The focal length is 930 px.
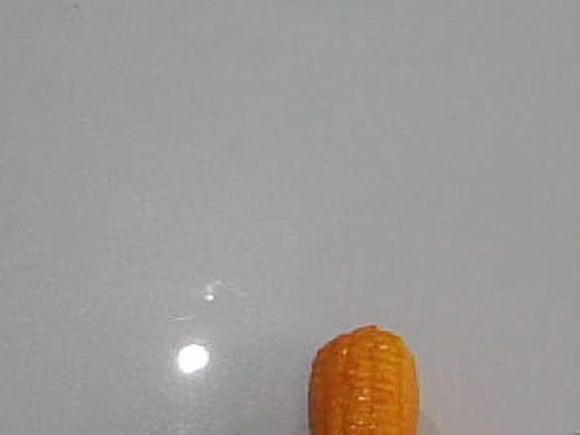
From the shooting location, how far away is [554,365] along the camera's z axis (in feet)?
1.30

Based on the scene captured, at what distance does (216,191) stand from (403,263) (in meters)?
0.10

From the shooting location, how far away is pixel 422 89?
507 mm

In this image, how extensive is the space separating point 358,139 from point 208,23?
128 mm

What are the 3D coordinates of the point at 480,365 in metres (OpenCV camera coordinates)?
(0.083, 0.065, 0.400)

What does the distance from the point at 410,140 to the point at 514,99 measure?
63 mm

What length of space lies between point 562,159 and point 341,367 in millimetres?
183

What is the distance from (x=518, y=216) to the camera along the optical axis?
1.466 ft

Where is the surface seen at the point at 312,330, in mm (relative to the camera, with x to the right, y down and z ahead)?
(10, 51, 420)

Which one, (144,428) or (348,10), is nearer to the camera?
(144,428)

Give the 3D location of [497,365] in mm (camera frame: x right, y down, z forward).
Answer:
(91, 65, 399)

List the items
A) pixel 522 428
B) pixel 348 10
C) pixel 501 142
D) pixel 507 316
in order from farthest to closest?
1. pixel 348 10
2. pixel 501 142
3. pixel 507 316
4. pixel 522 428

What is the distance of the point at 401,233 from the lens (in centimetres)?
44.8

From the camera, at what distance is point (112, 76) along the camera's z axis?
535 millimetres

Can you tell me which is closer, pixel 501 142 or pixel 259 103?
pixel 501 142

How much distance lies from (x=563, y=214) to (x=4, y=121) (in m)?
0.30

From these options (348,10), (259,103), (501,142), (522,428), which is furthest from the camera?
(348,10)

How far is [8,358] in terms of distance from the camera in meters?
0.43

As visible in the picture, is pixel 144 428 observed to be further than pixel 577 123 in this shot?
No

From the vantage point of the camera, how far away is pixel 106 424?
1.319 feet

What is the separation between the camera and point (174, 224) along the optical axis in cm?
46.6

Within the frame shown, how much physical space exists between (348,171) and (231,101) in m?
0.08

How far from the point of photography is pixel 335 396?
35.1 cm
